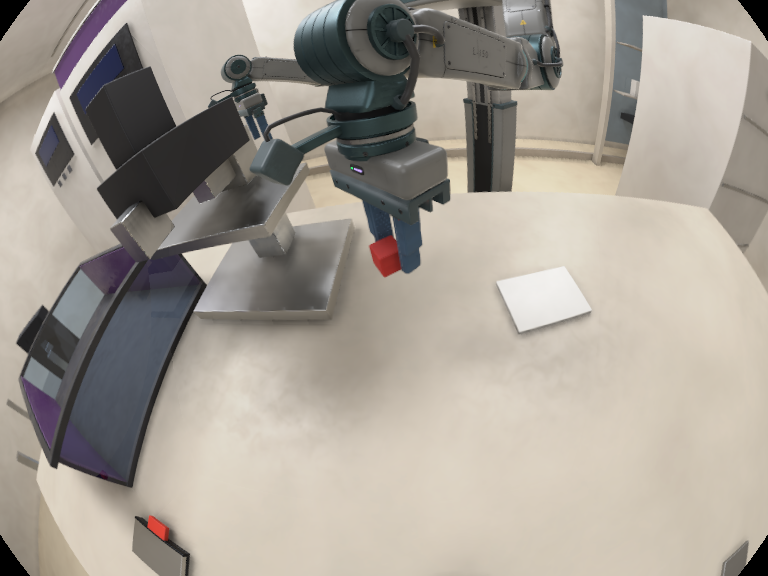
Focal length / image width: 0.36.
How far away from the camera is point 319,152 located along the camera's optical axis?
3.033 meters

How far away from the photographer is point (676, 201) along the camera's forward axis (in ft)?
2.229

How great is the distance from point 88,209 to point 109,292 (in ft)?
3.902

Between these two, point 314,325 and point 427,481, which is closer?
point 427,481

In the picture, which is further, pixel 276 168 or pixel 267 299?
pixel 267 299

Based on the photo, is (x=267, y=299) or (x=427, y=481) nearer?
(x=427, y=481)

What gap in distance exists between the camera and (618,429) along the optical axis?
23.3 centimetres

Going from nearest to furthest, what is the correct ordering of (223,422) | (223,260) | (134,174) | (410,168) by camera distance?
(410,168) → (134,174) → (223,422) → (223,260)

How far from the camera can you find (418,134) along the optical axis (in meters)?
2.774

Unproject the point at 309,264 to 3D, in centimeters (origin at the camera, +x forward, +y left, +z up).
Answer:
(49.9, 13.9, 4.4)

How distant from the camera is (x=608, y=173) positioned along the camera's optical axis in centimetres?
194.9

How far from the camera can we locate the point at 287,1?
1.562m

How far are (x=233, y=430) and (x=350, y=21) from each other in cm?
48.2

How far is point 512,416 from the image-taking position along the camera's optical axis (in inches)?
11.44

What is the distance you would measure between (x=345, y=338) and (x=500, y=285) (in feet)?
0.848

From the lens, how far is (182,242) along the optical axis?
0.328 m

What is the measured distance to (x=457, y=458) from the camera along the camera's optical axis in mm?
273

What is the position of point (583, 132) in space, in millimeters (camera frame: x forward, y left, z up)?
(2330, -2411, 1879)

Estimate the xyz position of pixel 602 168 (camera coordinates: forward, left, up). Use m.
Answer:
(2.020, -2.257, 1.235)

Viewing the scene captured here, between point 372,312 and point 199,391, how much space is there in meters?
0.344

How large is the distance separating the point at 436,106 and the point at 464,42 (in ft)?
9.661

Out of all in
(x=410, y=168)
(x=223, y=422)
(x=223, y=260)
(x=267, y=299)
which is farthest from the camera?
(x=223, y=260)

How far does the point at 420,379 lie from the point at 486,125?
0.866 m
